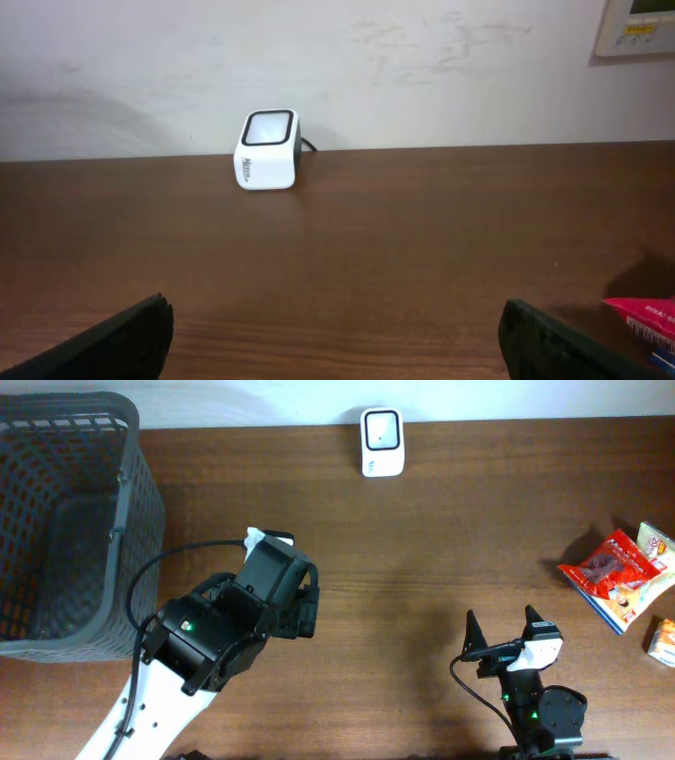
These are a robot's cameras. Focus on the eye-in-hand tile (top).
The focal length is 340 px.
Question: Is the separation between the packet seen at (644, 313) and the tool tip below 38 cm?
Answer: yep

